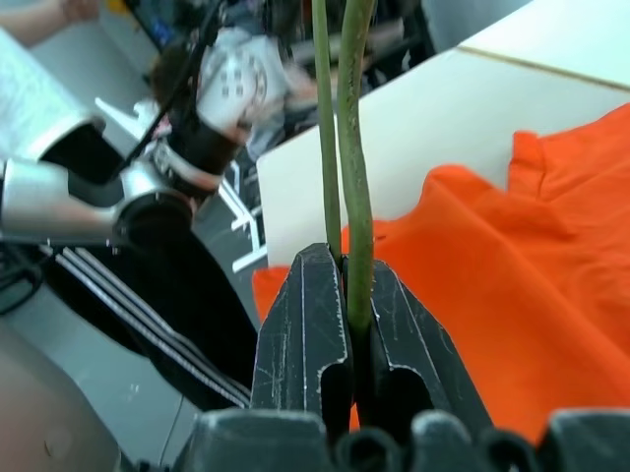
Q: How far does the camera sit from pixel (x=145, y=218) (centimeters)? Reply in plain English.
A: Along the camera's viewing axis, pixel (x=145, y=218) is 31.8 cm out.
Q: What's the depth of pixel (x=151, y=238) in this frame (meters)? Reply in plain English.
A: Along the camera's viewing axis, pixel (x=151, y=238) is 0.333 m out.
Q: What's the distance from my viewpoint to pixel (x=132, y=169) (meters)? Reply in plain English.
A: In this image, the depth of pixel (x=132, y=169) is roughly 0.325 m.
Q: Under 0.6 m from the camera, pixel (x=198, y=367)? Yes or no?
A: no
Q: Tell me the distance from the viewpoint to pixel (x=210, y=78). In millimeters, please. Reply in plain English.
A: Pixel (x=210, y=78) appears at a camera distance of 287 mm.
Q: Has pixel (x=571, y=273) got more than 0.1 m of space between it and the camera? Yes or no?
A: yes
